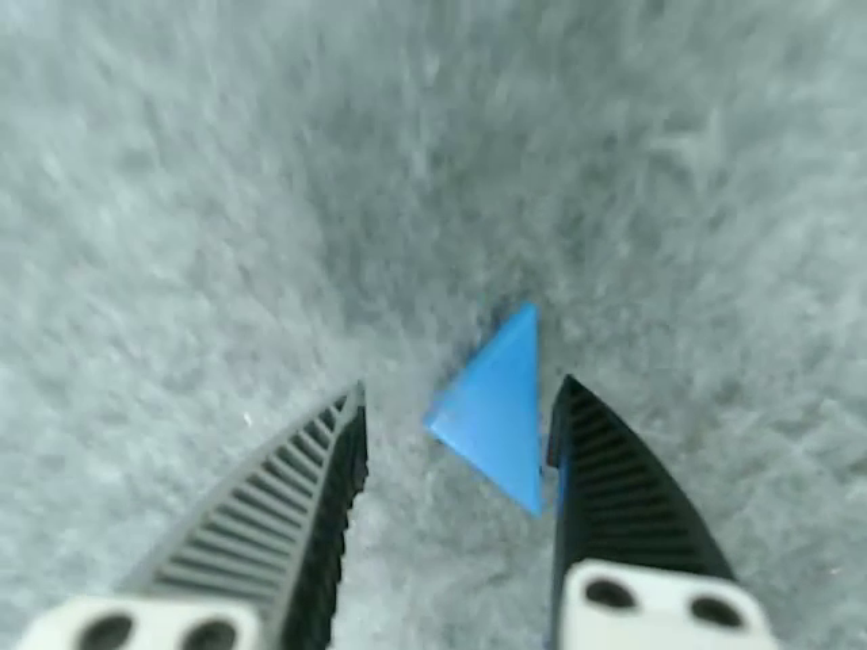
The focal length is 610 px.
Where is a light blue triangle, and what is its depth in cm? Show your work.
Location: (482, 416)
Opposite edges: (428, 411), (536, 408)
Span in pixels = sqrt((536 - 428)^2 + (411 - 408)^2) = 108 px
Physical span ≈ 2.4 cm
Distance from the camera = focal length * physical span / span in pixels = 610 * 2.4 / 108 = 13.6 cm
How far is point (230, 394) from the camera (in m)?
0.140
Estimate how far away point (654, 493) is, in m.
0.093
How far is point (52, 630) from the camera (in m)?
0.067
